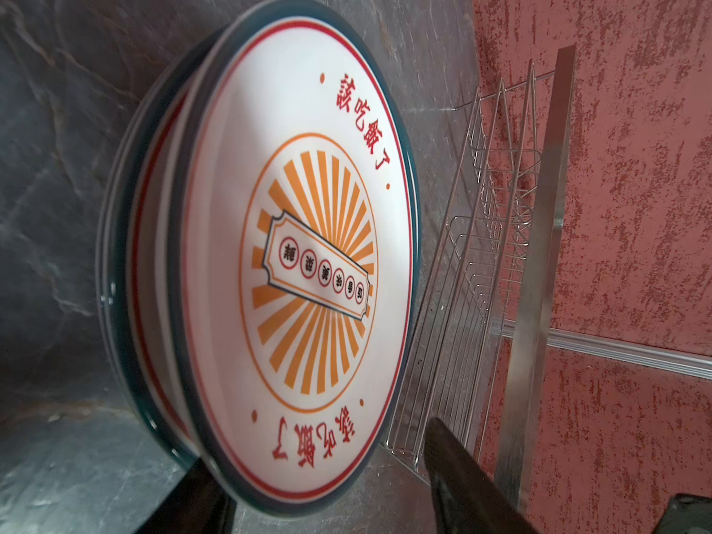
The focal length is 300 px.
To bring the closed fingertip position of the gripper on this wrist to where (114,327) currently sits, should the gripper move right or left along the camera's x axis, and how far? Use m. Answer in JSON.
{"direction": "left", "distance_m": 0.056}

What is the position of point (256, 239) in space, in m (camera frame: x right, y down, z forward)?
(-0.035, -0.009, 0.103)

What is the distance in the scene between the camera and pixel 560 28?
406mm

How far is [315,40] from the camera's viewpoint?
0.384 feet

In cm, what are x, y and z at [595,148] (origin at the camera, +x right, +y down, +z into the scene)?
(36.3, -17.0, 48.7)

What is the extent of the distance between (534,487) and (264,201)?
844mm

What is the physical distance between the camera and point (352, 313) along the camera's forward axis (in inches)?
6.59

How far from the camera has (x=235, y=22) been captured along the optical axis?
0.276 ft

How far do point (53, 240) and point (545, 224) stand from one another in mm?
275

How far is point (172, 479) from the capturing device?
0.121 m

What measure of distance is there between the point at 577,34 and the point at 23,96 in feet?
1.798

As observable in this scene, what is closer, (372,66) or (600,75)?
(372,66)

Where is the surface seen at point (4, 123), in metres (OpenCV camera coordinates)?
(-0.095, -0.036, 0.073)

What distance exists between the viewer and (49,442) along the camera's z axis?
0.285 ft

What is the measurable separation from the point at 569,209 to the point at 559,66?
352mm

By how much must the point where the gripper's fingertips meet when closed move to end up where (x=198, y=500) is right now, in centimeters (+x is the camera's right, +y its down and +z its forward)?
(-2.7, -0.2, -3.0)

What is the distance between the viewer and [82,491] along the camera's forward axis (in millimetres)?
95

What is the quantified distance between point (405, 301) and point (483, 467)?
0.706 meters

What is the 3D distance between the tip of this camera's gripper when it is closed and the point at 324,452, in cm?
3.8

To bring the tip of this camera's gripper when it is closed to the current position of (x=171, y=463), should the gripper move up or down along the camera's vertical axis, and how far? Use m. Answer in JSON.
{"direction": "down", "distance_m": 0.026}

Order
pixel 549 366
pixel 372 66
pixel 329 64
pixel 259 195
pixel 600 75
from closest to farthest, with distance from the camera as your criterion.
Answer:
1. pixel 259 195
2. pixel 329 64
3. pixel 372 66
4. pixel 600 75
5. pixel 549 366

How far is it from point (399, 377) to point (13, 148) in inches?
8.10

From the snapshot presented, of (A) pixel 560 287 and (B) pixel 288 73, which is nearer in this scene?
(B) pixel 288 73

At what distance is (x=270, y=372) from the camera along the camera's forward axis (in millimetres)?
105

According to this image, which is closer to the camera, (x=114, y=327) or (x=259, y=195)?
(x=114, y=327)

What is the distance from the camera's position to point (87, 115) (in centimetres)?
8.8

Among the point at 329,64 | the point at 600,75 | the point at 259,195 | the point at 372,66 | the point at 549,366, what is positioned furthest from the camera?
the point at 549,366
